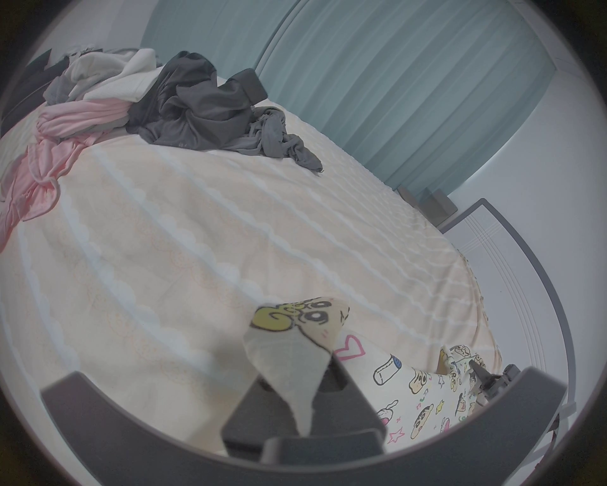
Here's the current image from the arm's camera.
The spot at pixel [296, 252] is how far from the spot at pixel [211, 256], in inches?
Estimated: 4.1 in.
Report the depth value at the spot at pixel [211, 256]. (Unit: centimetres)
Roughly 14.8 cm from the viewpoint.
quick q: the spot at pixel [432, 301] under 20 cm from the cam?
No
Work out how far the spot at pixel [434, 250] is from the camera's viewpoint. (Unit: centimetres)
Close to 52.6 cm.
